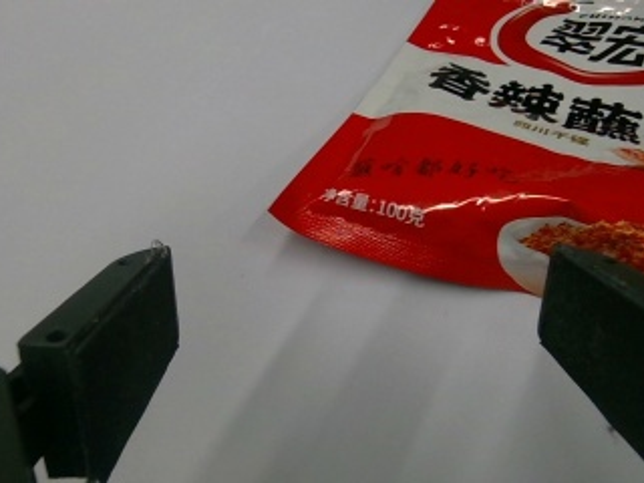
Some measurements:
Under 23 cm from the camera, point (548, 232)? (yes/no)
yes
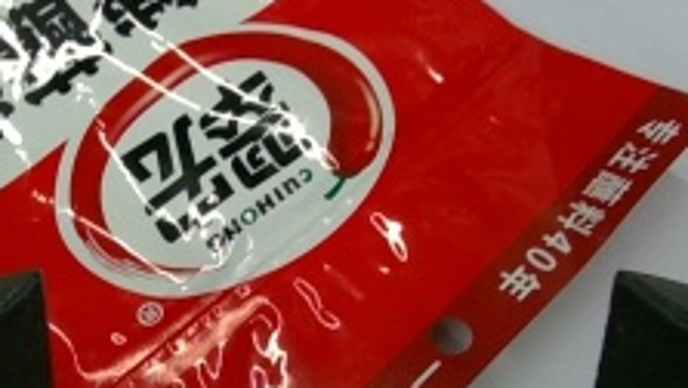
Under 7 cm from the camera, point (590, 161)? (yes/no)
no
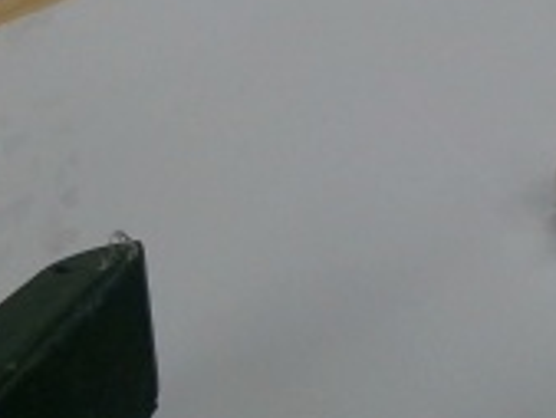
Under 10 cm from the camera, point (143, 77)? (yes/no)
no
